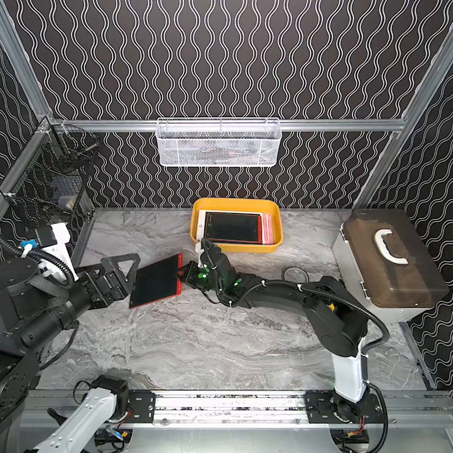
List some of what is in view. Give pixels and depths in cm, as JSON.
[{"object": "pink writing tablet", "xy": [268, 231], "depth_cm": 112.5}]
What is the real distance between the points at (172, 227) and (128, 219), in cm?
19.7
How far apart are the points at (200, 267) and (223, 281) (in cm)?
6.7
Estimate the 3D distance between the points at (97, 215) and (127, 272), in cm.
34.2
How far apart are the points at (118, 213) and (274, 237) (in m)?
0.67
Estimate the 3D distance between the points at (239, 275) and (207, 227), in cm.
42.5
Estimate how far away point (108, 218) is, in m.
1.21
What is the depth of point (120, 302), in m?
0.96
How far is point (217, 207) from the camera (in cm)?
121.3
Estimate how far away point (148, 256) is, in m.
1.07
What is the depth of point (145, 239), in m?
1.13
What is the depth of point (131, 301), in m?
0.94
